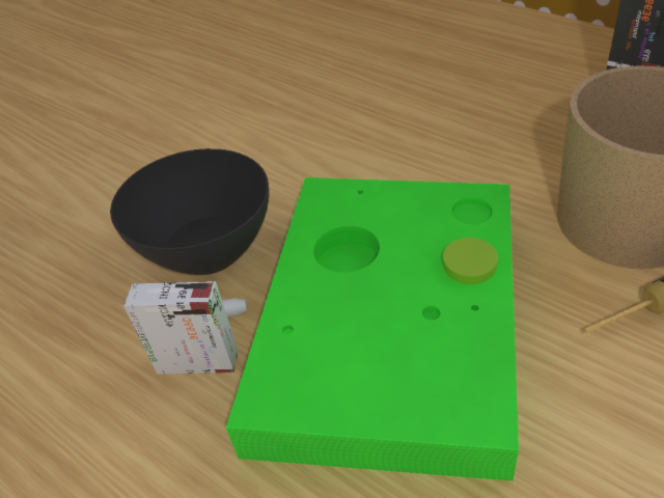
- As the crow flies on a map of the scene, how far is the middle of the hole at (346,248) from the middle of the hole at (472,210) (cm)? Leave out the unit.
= 9.1
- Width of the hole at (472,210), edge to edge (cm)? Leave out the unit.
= 2.8
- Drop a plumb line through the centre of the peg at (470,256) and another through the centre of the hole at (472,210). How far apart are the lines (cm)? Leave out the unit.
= 5.1
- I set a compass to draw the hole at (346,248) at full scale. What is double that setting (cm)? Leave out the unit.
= 4.3
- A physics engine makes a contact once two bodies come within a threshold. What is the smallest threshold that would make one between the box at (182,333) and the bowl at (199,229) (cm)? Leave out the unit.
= 3.8
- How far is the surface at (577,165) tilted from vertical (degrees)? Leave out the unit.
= 2
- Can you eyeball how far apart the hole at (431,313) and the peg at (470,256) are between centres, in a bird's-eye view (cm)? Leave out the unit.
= 4.7
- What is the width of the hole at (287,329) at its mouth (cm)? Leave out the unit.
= 0.7
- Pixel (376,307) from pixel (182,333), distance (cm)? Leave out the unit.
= 11.2
